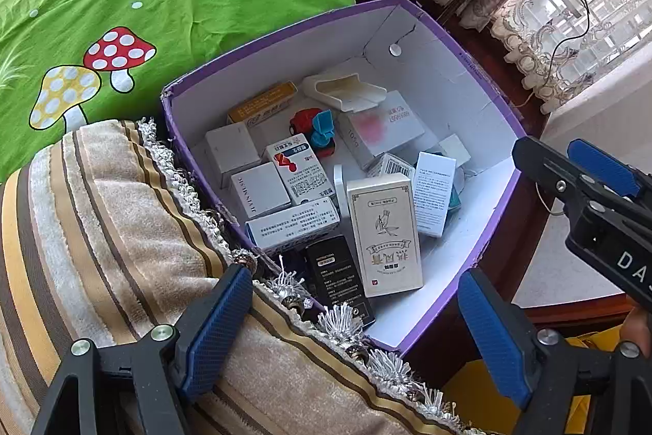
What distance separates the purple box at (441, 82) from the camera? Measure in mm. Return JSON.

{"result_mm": 380}

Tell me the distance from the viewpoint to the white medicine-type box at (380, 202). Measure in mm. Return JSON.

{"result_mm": 247}

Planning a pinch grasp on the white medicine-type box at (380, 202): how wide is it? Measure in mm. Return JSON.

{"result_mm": 50}

